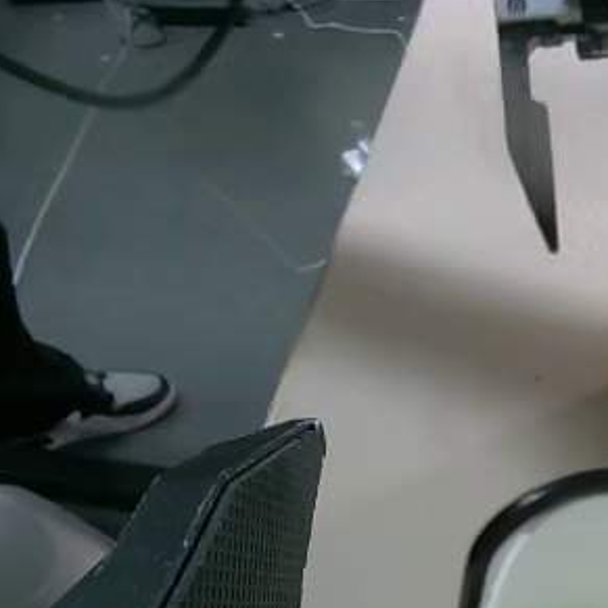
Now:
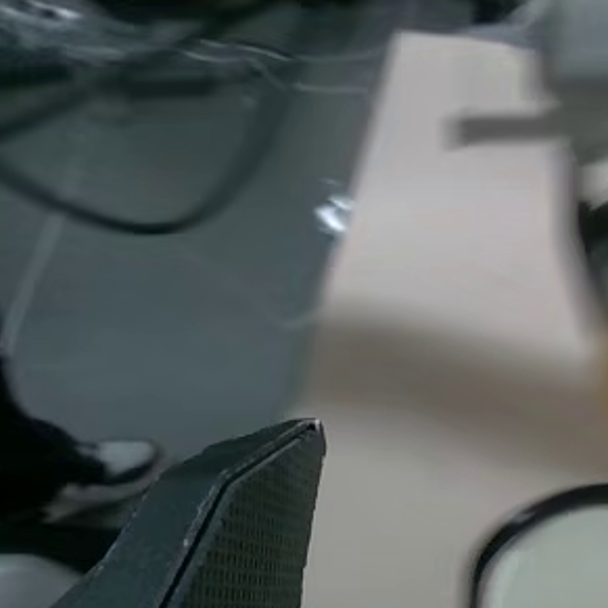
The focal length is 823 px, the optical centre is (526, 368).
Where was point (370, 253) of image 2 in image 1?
[392, 199]
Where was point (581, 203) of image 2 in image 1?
moved
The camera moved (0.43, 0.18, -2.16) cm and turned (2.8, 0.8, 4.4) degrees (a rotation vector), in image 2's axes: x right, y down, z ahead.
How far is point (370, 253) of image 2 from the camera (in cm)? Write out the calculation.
Same point in image 1: (392, 199)
Lens distortion: small
Corrected for the turn = (392, 199) rotated by (-2.8, -0.8, -4.4) degrees = (370, 251)
Disparity in y = 251 - 253 = -2 px, too small to triangulate
Depth by eye ≈ 48.1 cm
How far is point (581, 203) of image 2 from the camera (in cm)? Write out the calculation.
Same point in image 1: it moved, so can't triangulate
Depth by eye ≈ 31.7 cm
